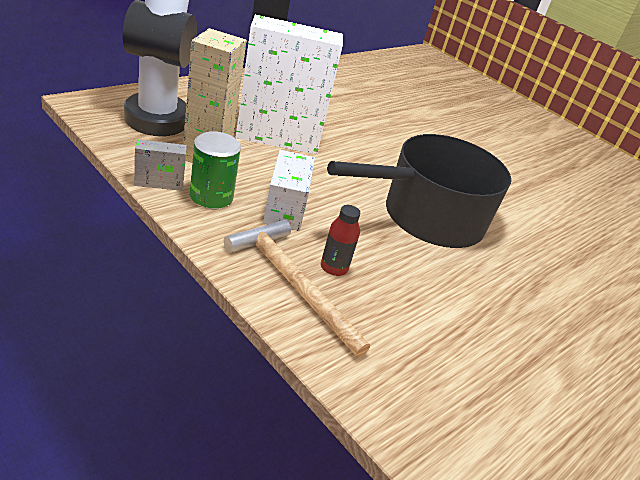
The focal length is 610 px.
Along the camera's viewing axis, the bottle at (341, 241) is 908 millimeters out.
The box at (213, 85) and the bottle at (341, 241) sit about 349 millimeters from each other.
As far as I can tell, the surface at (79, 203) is 2028 millimeters from the camera.
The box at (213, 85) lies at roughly 1013 millimeters from the camera.
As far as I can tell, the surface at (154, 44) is 1061 millimeters from the camera.
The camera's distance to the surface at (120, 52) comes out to 2988 millimeters.
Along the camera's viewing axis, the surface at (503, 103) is 1653 millimeters out.
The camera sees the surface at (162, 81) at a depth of 1117 millimeters.
